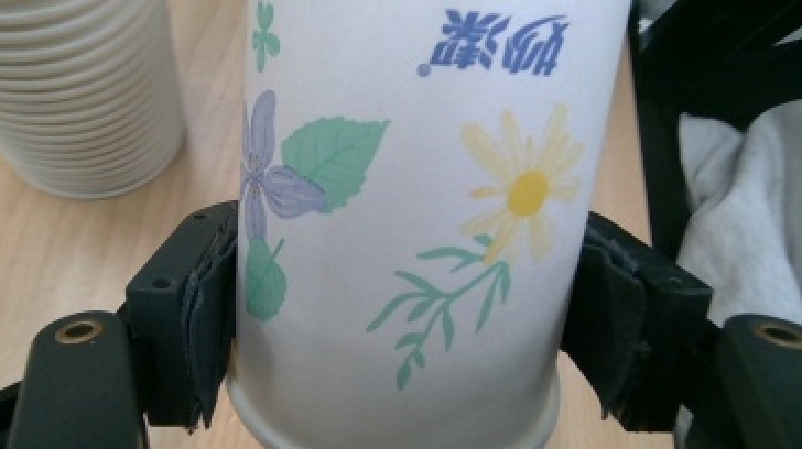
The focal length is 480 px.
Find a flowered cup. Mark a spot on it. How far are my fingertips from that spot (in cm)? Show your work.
Where the fingertips would meet: pixel (382, 260), depth ≈ 11.4 cm
Flowered cup: pixel (430, 69), depth ≈ 5.8 cm
Forward = object depth - fingertip depth = 5.8 - 11.4 = -5.6 cm
Right of the fingertips ≈ 0.1 cm
Down from the fingertips ≈ -2.7 cm
Distance = sqrt(forward^2 + right^2 + down^2) = sqrt((-5.6)^2 + 0.1^2 + (-2.7)^2) = 6.2 cm
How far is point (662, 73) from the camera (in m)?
0.337
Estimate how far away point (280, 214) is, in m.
0.072
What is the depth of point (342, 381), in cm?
7.4
